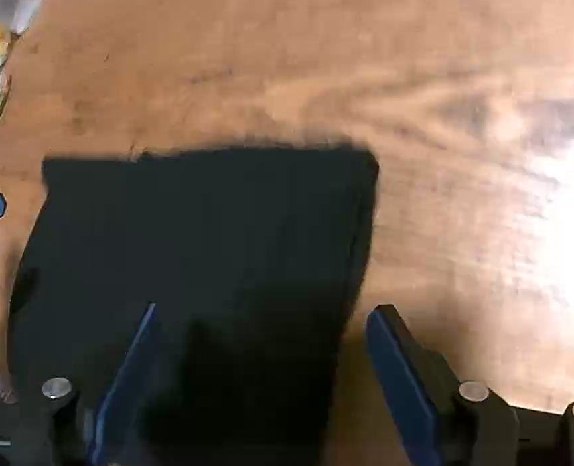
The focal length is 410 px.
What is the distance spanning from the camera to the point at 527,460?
0.07 m

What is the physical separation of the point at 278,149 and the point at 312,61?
0.07 metres

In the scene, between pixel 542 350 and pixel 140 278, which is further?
pixel 140 278

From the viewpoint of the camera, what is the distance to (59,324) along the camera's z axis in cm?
31.0

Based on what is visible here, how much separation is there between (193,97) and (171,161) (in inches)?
2.31

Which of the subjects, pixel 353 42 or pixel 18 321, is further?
pixel 18 321

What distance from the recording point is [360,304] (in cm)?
21.7

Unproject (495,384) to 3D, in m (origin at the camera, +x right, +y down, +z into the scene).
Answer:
(0.105, 0.077, 0.177)

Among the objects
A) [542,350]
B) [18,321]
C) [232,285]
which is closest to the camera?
[542,350]

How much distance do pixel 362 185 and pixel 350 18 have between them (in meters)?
0.12

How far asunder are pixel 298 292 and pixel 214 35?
0.22m

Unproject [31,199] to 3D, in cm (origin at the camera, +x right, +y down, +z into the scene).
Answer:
(-27.9, -3.1, 38.7)

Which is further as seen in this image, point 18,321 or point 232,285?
point 18,321

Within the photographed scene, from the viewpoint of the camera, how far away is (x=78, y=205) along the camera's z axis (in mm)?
328

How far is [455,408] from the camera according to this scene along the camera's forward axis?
8.2 cm

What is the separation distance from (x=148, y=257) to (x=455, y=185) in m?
0.20

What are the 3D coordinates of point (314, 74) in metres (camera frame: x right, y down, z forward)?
(0.019, -0.104, 0.258)

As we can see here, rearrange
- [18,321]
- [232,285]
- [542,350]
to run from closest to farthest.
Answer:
1. [542,350]
2. [232,285]
3. [18,321]

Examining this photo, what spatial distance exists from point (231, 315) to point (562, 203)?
0.20m

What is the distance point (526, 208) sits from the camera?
0.19 m

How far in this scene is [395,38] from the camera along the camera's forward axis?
234 mm

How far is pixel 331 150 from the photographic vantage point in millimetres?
234

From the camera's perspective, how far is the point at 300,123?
10.16 inches
